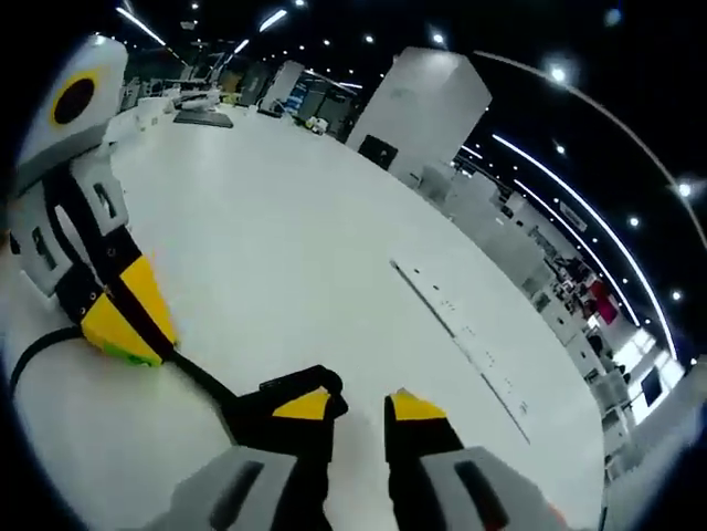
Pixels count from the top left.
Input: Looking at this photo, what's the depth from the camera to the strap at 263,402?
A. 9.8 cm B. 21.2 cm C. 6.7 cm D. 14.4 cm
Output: A
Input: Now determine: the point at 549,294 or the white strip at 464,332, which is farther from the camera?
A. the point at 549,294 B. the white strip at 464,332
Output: A
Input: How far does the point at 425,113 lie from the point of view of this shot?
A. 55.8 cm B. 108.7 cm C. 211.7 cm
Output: C
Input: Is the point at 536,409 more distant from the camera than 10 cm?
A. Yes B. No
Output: A
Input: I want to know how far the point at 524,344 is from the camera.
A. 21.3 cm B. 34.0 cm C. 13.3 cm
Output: B
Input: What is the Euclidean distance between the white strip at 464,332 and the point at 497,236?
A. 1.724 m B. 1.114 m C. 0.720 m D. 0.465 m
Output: C
